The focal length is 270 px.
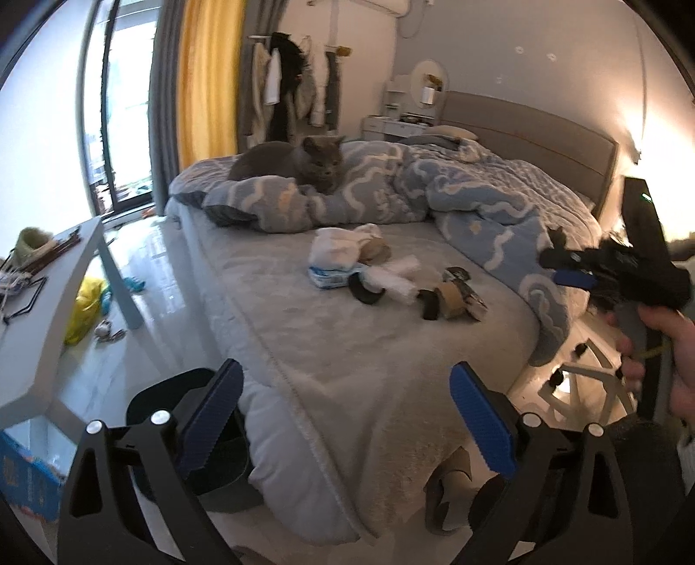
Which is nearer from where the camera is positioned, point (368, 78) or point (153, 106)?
point (153, 106)

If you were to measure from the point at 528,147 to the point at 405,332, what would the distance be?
1825mm

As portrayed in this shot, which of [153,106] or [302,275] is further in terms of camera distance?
[153,106]

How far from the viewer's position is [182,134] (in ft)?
4.539

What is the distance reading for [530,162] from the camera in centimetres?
130.2

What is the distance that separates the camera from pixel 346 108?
2118 millimetres

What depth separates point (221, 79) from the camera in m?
1.313

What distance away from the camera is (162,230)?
1460 mm

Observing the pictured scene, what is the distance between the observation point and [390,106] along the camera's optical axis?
2221 millimetres

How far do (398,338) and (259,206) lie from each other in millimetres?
319

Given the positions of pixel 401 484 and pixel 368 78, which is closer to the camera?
pixel 401 484

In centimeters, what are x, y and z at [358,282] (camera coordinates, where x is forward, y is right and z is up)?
(34.1, 1.6, 0.8)

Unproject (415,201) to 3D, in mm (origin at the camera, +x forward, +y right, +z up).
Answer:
(617, 172, 214)

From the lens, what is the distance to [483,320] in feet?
1.074

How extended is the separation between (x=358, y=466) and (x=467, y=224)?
0.491 meters

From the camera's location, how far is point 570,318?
1.197ft

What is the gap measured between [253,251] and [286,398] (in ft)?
0.883

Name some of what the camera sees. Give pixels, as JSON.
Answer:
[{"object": "dark bin", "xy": [174, 400]}]
